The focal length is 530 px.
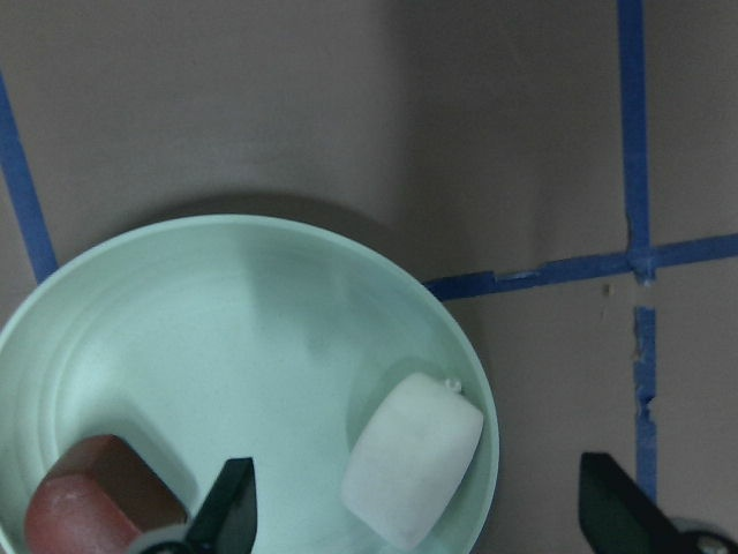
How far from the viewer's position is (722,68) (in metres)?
0.21

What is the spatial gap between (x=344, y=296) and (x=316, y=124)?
0.07m

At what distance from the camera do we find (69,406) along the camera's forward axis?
0.22 m

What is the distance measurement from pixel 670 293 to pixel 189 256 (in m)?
0.20

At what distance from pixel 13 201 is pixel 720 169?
281mm

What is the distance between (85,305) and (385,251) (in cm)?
11.7

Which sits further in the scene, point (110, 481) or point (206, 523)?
point (110, 481)

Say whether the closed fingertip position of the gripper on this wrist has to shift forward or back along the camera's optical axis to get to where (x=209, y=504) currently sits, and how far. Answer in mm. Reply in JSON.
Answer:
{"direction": "back", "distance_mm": 40}

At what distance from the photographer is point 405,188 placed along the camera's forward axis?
213 mm

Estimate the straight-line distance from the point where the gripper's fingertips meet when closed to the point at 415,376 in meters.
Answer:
0.06

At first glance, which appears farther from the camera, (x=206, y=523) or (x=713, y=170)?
(x=713, y=170)

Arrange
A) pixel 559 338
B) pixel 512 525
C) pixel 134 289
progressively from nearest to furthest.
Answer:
pixel 134 289 < pixel 559 338 < pixel 512 525

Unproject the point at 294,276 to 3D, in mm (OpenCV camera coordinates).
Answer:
(-30, -1, 211)

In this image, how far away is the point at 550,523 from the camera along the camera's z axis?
254 millimetres

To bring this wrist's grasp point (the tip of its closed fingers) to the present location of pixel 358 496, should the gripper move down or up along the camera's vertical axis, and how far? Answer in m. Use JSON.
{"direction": "down", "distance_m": 0.026}

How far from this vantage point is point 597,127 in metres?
0.21

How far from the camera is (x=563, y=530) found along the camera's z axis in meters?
0.26

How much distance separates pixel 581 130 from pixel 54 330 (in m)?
0.22

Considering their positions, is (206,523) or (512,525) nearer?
(206,523)

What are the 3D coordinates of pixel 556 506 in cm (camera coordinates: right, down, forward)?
(8.7, 10.7, 25.2)

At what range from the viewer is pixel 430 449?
0.664ft

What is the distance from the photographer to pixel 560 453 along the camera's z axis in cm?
24.5

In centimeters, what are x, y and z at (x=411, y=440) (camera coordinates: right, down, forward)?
(1.5, 6.1, 20.3)

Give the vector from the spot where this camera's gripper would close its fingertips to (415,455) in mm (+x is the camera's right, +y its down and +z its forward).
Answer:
(4, 9, 42)

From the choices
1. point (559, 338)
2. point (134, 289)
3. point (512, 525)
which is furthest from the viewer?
point (512, 525)

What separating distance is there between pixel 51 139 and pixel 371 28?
127mm

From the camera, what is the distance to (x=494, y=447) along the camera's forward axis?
21.2cm
